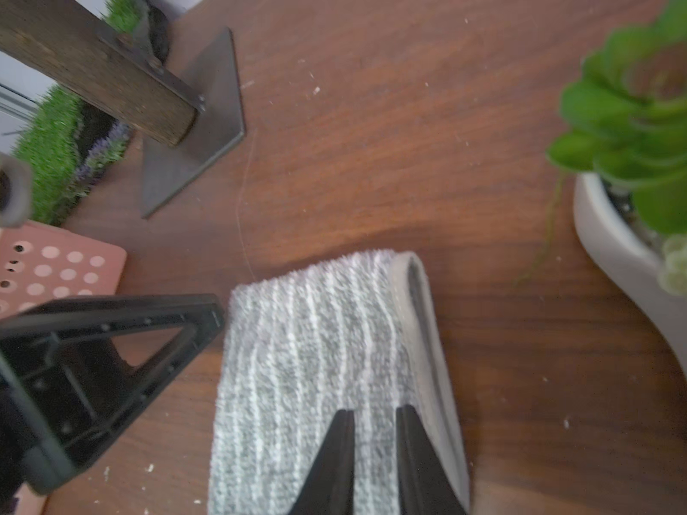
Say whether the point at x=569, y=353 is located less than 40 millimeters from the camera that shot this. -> No.
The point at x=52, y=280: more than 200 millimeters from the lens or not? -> Yes.
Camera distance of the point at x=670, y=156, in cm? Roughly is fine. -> 6
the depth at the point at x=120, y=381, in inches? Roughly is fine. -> 6
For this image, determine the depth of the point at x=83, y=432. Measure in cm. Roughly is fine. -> 14
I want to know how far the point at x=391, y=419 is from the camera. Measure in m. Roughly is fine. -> 0.12
